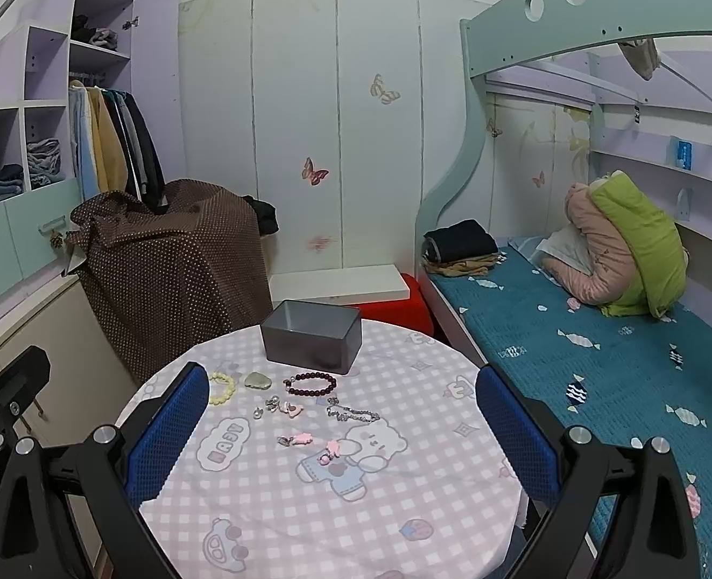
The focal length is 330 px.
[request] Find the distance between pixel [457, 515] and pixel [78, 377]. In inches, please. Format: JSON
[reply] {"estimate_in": 40.5}
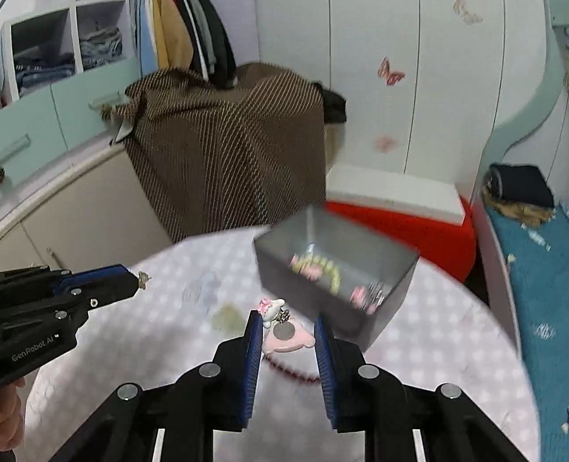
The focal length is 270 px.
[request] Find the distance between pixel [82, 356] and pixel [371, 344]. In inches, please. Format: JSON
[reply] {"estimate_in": 12.9}
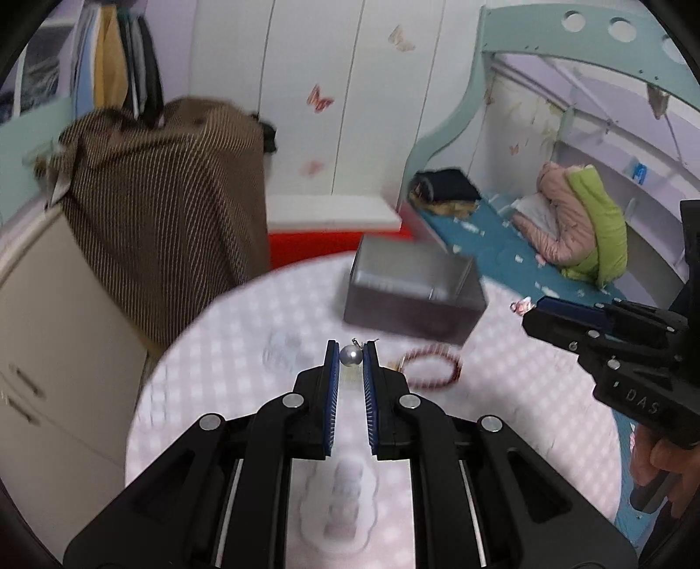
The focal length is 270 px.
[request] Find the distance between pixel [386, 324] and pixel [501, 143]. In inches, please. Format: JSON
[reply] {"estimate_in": 63.1}
